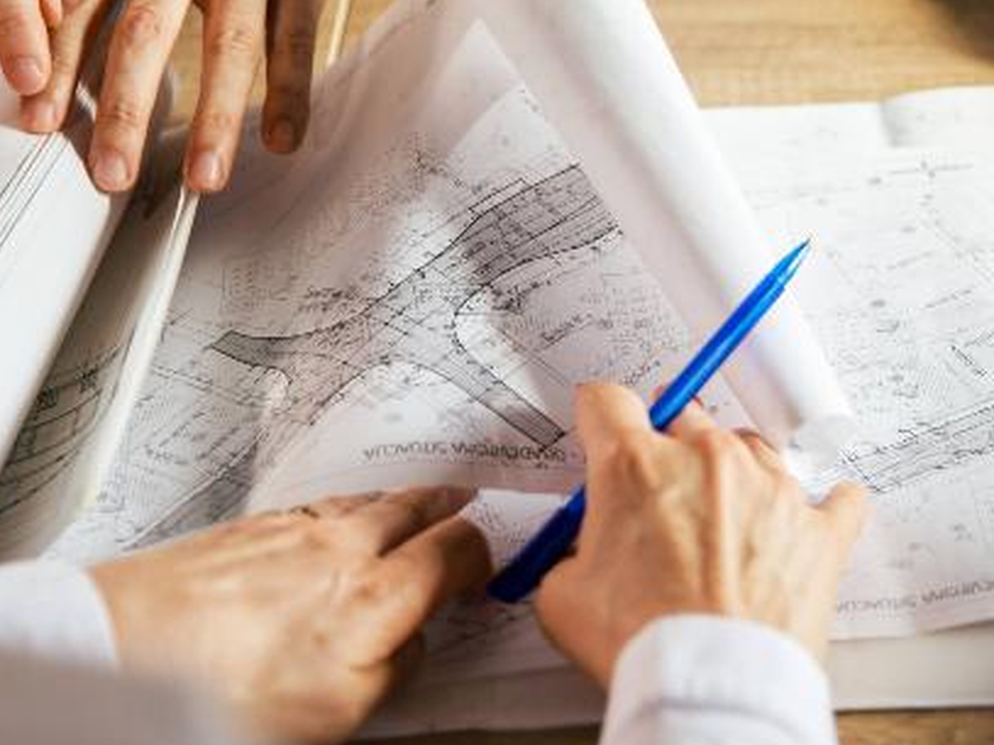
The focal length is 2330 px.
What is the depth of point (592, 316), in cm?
80.8
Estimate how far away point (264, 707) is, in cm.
65.4
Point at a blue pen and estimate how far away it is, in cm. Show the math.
Location: (660, 418)
Endpoints: (499, 599), (809, 240)
Span in the image = sqrt((809 - 499)**2 + (599 - 240)**2) = 474 px
Real span ~ 14.5 cm
Distance = focal length * real span / span in the image = 2330 * 14.5 / 474 = 71.3 cm
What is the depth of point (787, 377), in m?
0.74
